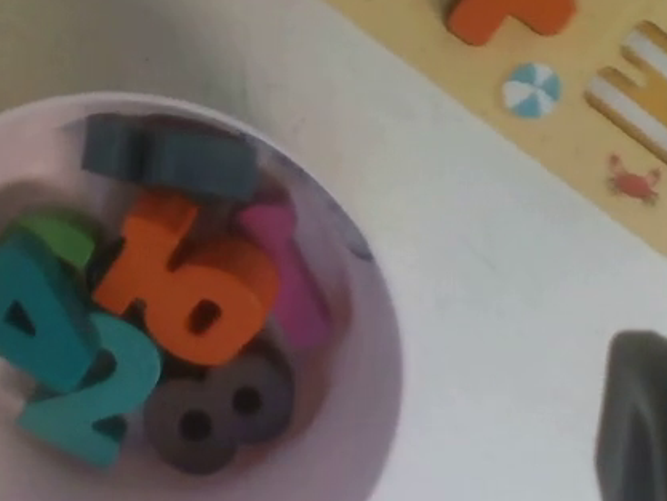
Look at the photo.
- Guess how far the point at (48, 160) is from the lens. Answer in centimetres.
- 23.4 centimetres
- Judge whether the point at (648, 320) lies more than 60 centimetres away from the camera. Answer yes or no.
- No
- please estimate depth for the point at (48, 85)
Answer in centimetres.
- 23.4 centimetres
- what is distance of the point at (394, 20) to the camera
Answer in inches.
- 8.9 inches
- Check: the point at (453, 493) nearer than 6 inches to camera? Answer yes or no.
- No
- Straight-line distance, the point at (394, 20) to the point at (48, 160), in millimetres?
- 90 millimetres
